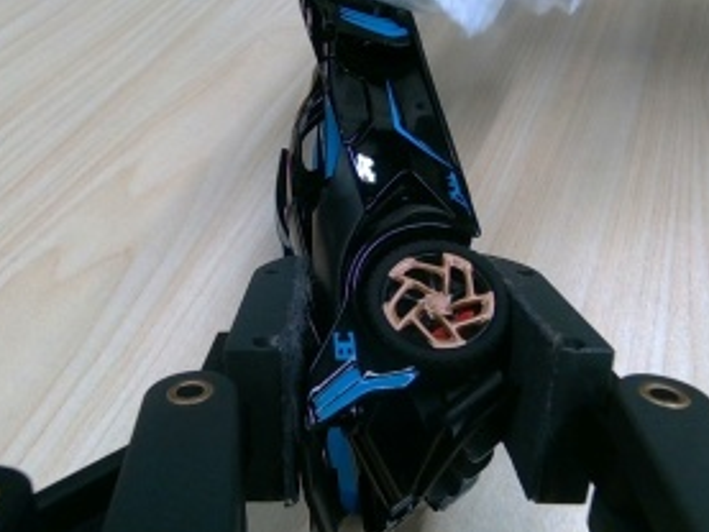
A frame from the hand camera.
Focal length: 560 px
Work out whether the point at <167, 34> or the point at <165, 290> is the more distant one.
the point at <167, 34>

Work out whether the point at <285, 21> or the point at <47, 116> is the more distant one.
the point at <285, 21>

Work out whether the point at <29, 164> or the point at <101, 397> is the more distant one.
the point at <29, 164>

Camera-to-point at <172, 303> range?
159 mm

